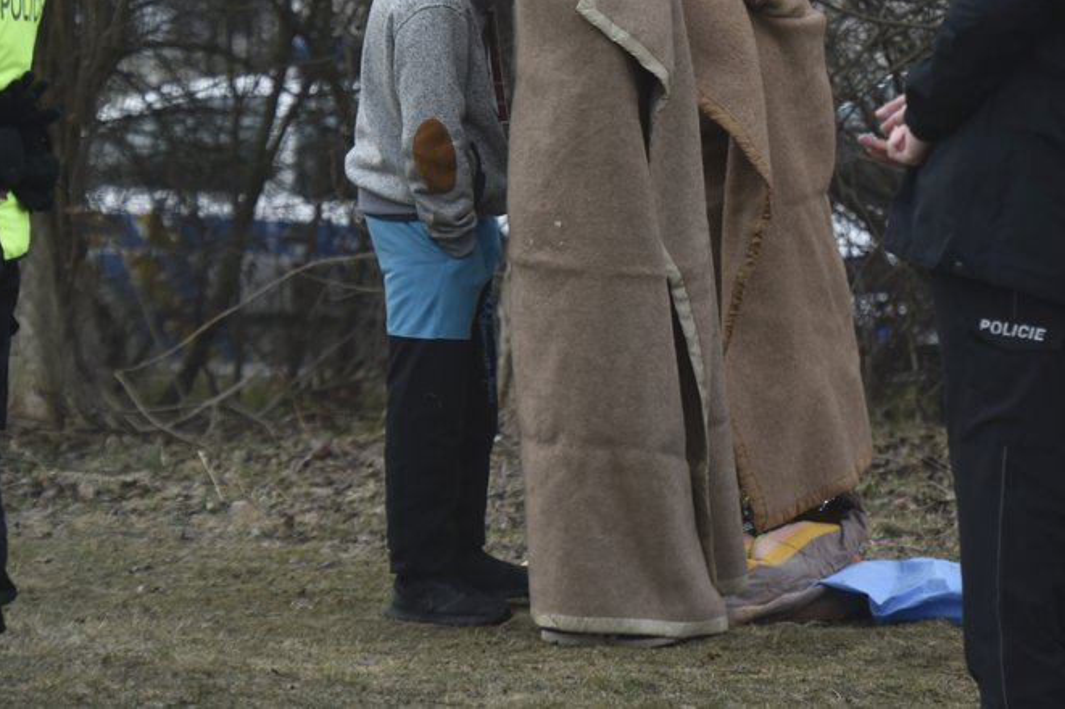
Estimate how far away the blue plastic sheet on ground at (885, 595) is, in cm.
1114.8
